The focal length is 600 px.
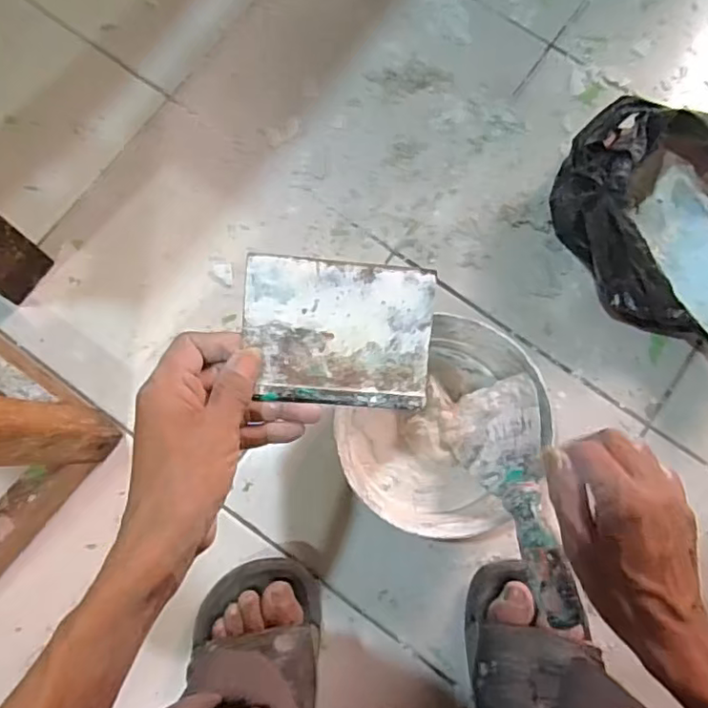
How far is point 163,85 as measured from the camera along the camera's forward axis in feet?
2.132

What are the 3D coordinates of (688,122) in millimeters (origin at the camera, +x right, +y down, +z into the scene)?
(289, -200, 515)

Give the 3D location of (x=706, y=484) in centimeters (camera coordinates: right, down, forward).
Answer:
(33.8, 12.5, 57.2)

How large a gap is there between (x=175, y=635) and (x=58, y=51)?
0.618 meters

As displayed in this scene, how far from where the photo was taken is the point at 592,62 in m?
0.668

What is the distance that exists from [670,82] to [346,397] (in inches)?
21.86

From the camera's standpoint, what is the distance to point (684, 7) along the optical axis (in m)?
0.679

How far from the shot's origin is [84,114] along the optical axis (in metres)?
0.645

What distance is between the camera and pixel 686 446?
58.4 cm

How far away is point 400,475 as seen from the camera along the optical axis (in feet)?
1.843

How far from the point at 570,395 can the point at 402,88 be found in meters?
0.373

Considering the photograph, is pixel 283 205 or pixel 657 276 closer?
pixel 657 276

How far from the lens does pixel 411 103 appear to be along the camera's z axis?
2.114 feet

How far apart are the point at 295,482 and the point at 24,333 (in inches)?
12.10

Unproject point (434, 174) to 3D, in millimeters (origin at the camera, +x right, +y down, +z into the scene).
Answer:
(84, -189, 624)

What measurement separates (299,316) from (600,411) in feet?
1.138

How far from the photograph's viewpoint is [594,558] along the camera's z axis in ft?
1.142

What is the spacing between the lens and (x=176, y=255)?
609 mm

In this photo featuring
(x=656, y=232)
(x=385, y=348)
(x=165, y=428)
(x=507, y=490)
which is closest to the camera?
(x=165, y=428)

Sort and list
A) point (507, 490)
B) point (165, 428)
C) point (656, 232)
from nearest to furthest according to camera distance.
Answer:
point (165, 428) → point (507, 490) → point (656, 232)

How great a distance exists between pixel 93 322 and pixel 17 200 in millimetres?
163

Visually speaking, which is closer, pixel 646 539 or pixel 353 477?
pixel 646 539

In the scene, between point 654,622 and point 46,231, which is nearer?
point 654,622
